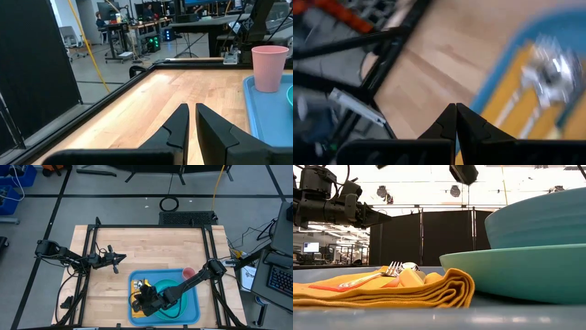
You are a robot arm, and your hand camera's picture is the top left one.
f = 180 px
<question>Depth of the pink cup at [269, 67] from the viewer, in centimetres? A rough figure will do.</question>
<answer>Around 43 centimetres.</answer>
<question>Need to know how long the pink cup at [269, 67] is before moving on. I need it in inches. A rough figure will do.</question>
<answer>I'd put the pink cup at [269, 67] at 5 inches.</answer>
